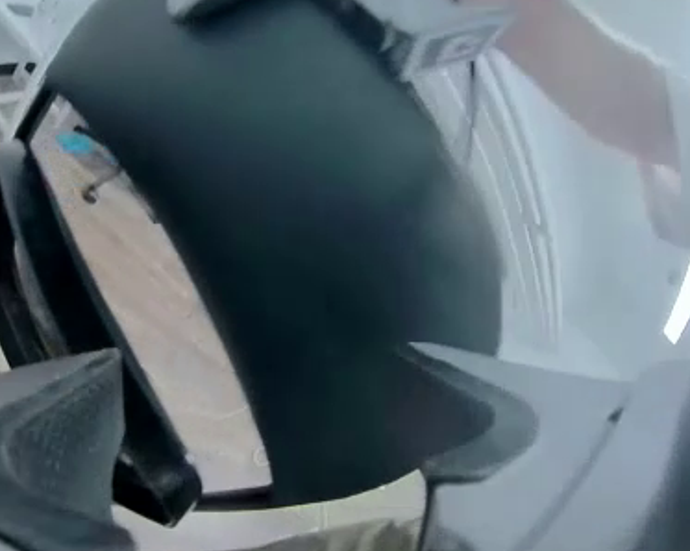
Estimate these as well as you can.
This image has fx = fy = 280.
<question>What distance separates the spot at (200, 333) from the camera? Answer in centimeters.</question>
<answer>123.6</answer>
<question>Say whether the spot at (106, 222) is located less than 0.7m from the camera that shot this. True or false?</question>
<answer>false</answer>
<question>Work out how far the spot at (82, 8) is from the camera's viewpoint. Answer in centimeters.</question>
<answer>33.6</answer>
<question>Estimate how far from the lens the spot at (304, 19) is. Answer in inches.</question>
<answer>4.3</answer>
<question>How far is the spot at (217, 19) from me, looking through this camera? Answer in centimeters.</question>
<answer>10.3</answer>
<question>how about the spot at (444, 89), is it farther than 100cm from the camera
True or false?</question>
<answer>true</answer>
